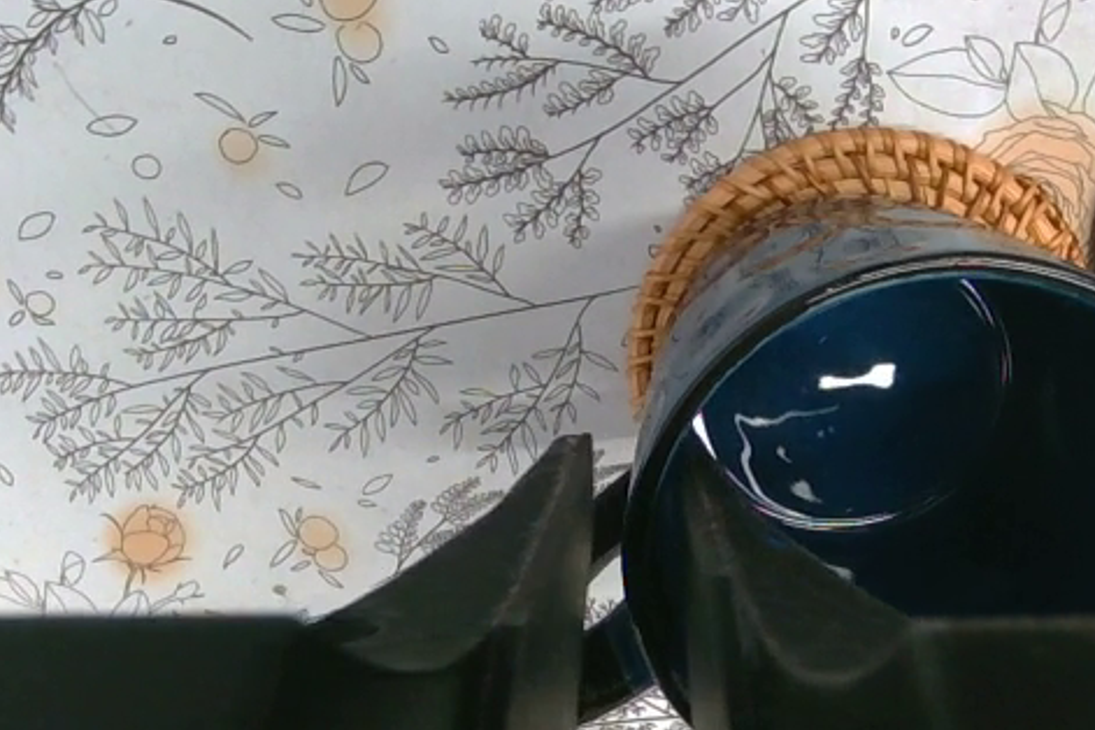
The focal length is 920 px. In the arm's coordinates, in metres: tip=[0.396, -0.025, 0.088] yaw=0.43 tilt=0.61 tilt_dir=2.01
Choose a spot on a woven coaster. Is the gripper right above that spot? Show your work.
Woven coaster: at (910, 168)
Going straight down, the gripper lands at: (633, 462)
Offset right in the picture ≈ 0.058 m
Offset up in the picture ≈ 0.044 m
Picture right, in the arm's axes = (cos(yaw), sin(yaw)) = (cos(0.43), sin(0.43)) = (0.909, 0.417)
Picture up, in the arm's axes = (-sin(yaw), cos(yaw)) = (-0.417, 0.909)
Move = offset right × picture right + offset up × picture up = 0.058 × (0.909, 0.417) + 0.044 × (-0.417, 0.909) = (0.034, 0.064) m
Target = tip + move = (0.396, -0.025) + (0.034, 0.064) = (0.430, 0.039) m
Length of the move = √(0.034² + 0.064²) = 0.072 m
Lined up (within 0.02 m)? 0.072 ≥ 0.02, so no
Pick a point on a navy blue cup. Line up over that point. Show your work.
Navy blue cup: at (952, 412)
Going straight down, the gripper lands at: (633, 462)
Offset right in the picture ≈ 0.069 m
Offset up in the picture ≈ -0.008 m (as if seen from straight overhead; perspective puts the point's pixel above the landing spot)
Picture right, in the arm's axes = (cos(yaw), sin(yaw)) = (cos(0.43), sin(0.43)) = (0.909, 0.417)
Picture up, in the arm's axes = (-sin(yaw), cos(yaw)) = (-0.417, 0.909)
Move = offset right × picture right + offset up × picture up = 0.069 × (0.909, 0.417) + (-0.008) × (-0.417, 0.909) = (0.066, 0.022) m
Target = tip + move = (0.396, -0.025) + (0.066, 0.022) = (0.462, -0.003) m
Length of the move = √(0.066² + 0.022²) = 0.070 m
Already lined up (within 0.02 m)? 0.070 ≥ 0.02, so no
